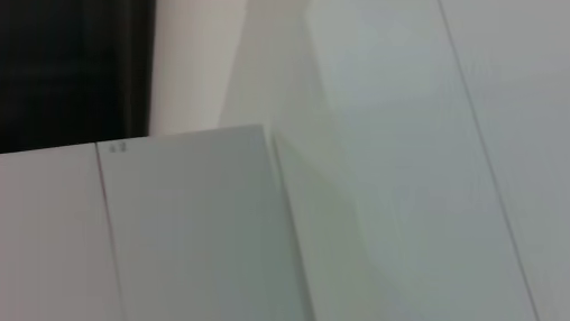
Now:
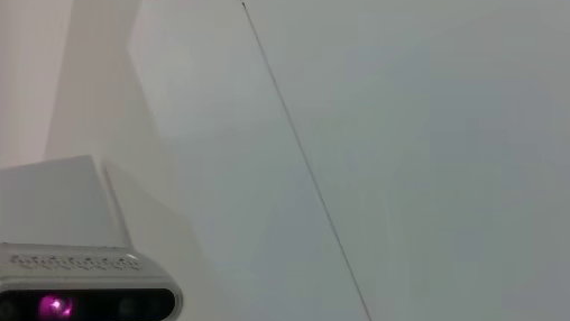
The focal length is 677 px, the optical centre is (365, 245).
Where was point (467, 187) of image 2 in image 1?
out of view
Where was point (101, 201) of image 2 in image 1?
[267, 169]
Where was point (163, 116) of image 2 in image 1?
[334, 87]
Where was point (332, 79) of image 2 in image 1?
[523, 51]
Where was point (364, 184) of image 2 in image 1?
[548, 169]
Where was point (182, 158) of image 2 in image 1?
[349, 131]
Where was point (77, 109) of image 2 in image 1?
[252, 78]
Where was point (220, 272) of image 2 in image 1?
[377, 249]
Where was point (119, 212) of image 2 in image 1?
[283, 181]
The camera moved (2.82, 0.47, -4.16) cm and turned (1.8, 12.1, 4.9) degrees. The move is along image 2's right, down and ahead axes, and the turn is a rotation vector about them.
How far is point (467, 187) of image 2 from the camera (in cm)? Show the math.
In image 1: out of view, so can't triangulate
Depth by eye ≈ 56.2 cm
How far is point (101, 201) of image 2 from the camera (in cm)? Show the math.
In image 1: (267, 169)
Lens distortion: small
Corrected for the turn = (267, 169) rotated by (-1.8, -12.1, -4.9) degrees = (109, 202)
Disparity in x = 109 − 101 = 8 px, too small to triangulate
Depth by eye ≈ 148.3 cm
